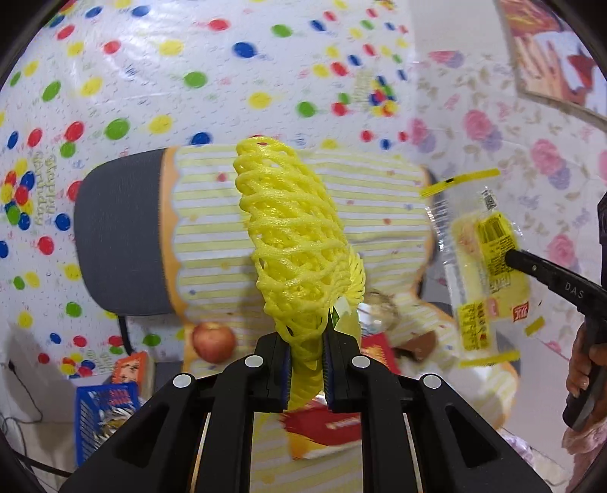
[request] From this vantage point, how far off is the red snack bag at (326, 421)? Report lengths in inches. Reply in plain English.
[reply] The range from the camera to the red snack bag at (326, 421) is 9.6 inches.
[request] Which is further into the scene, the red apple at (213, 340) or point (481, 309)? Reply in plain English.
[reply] Comparing the red apple at (213, 340) with point (481, 309), the object at greater depth is the red apple at (213, 340).
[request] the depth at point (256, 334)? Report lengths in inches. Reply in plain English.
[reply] Seen from the camera, point (256, 334) lies at a depth of 16.4 inches.
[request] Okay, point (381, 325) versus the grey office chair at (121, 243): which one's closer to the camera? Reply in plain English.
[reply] Looking at point (381, 325) and the grey office chair at (121, 243), what sits nearer the lens is the grey office chair at (121, 243).
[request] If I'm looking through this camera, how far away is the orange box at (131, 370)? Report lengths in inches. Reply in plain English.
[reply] The estimated depth of the orange box at (131, 370) from the camera is 10.4 inches.
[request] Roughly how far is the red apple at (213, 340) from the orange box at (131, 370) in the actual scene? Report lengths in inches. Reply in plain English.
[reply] The vector from the red apple at (213, 340) to the orange box at (131, 370) has a length of 6.2 inches.
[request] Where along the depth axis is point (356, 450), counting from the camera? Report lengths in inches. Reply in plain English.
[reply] The z-distance from the camera to point (356, 450) is 8.1 inches.
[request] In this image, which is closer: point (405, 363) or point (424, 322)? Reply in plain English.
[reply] Between point (405, 363) and point (424, 322), the lens is nearest to point (405, 363).
